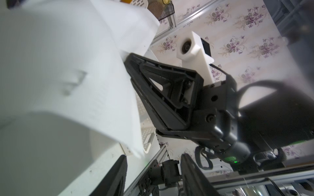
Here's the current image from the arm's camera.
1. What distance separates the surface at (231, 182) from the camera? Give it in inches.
13.9
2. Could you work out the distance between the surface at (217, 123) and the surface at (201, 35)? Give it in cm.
89.4
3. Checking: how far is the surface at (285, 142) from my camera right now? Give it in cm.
11.4
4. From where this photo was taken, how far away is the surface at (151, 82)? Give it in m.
0.098
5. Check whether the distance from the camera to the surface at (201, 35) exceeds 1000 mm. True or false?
False.
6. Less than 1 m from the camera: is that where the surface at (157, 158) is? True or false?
True.
